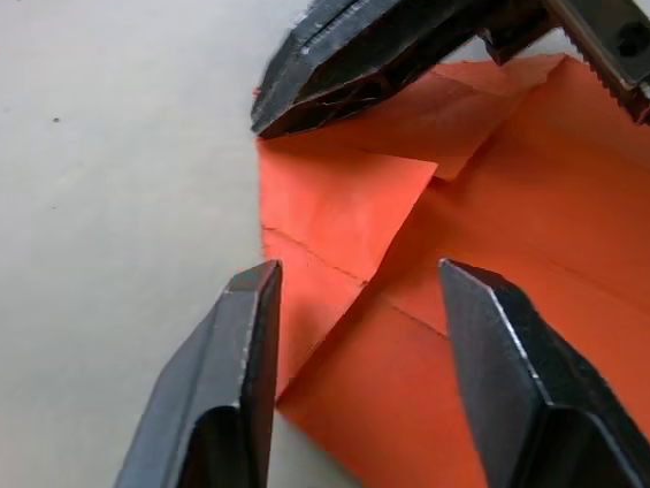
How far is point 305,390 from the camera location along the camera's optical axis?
9.8cm

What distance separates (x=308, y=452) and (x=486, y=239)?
0.068 metres

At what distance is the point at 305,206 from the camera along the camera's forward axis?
0.125m

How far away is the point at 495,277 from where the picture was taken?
83 millimetres

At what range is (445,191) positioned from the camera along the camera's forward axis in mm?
124

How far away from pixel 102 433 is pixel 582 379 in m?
0.097

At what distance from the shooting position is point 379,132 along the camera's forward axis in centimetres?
13.6

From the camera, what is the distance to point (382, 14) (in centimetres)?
10.3

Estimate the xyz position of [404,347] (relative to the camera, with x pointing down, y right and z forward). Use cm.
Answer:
(2.3, 1.7, 10.0)

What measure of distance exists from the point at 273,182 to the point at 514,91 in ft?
0.262

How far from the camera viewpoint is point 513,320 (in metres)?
0.070

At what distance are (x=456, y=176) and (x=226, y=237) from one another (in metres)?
0.066

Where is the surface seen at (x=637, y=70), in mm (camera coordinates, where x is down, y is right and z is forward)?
(-36, 66, 94)

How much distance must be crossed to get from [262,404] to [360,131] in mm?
92

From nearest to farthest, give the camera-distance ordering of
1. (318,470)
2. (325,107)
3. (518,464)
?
(518,464) → (318,470) → (325,107)

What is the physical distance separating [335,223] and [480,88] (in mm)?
67

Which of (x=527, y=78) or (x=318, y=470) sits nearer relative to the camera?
(x=318, y=470)

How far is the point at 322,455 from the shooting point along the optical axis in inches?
3.80

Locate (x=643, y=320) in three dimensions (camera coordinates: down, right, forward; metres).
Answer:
(0.018, 0.074, 0.103)

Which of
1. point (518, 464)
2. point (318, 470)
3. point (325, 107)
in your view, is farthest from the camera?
point (325, 107)

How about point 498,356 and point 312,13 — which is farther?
point 312,13

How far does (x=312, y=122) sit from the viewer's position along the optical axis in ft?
0.436

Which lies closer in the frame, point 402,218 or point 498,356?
point 498,356
